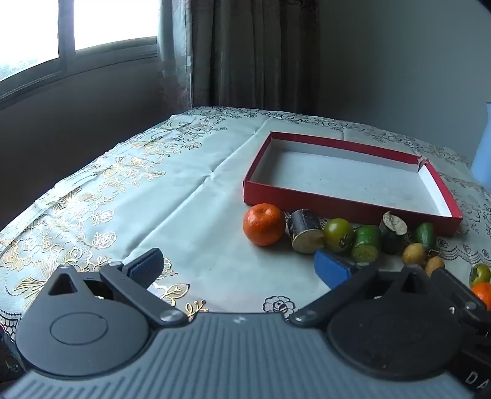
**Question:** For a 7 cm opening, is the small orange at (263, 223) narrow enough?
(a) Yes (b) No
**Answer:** a

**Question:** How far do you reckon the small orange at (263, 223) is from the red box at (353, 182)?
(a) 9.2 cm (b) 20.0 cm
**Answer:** b

